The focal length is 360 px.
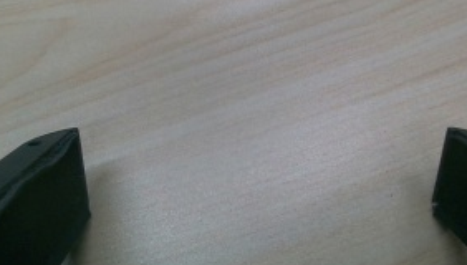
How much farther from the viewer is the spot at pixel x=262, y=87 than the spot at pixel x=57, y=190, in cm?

5.0

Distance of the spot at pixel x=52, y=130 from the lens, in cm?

11.8

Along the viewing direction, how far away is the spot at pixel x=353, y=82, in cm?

12.7

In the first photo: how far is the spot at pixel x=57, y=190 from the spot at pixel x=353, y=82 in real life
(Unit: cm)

9.9

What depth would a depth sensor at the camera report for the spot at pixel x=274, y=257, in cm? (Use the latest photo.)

10.3

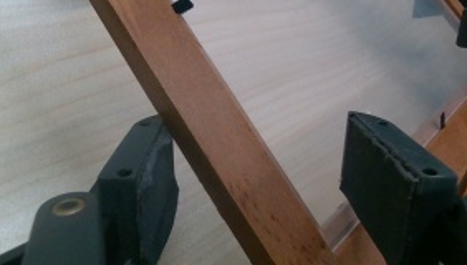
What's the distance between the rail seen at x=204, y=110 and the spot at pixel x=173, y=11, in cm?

3.2

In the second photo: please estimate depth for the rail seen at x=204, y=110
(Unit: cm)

9.4

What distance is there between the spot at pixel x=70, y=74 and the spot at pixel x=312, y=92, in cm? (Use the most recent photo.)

13.4

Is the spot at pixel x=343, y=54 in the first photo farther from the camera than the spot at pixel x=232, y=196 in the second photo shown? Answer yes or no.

yes

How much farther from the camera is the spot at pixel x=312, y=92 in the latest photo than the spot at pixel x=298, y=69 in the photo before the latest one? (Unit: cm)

8.6

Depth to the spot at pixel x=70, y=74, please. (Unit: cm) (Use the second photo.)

14.5

